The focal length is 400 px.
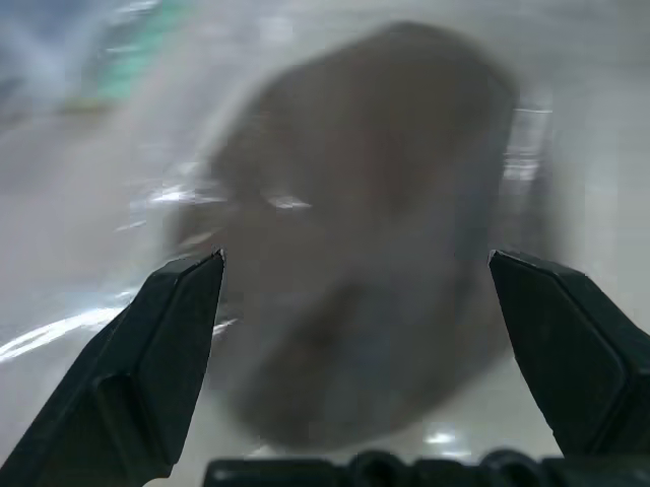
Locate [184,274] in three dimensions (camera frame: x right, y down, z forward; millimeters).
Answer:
(-28, 6, 79)

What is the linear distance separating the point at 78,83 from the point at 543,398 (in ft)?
1.397

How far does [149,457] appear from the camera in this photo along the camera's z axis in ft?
0.217

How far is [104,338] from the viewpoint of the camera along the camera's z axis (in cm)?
6.4

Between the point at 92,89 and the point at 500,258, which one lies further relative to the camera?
the point at 92,89

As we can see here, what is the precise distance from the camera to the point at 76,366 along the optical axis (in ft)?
0.197

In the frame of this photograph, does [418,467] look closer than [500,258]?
Yes

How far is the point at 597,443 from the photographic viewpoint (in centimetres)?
6.5

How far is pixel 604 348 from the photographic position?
6.3cm

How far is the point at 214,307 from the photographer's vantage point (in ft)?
0.310

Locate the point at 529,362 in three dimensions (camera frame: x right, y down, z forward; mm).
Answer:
(43, 25, 84)

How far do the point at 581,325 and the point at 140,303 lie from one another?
76 millimetres

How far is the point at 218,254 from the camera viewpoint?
100mm

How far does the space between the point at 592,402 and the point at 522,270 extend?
0.100ft

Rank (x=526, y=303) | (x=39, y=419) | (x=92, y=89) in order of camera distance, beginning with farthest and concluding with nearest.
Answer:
(x=92, y=89) > (x=526, y=303) > (x=39, y=419)

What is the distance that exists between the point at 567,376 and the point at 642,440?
13 millimetres

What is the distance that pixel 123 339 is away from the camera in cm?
6.3

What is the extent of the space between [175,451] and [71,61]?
1.266 feet

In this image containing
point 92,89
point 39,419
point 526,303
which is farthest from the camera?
point 92,89

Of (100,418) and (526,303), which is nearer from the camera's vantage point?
(100,418)

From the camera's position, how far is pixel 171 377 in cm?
6.8

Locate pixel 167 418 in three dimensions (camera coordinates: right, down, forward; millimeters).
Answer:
(-26, 29, 66)
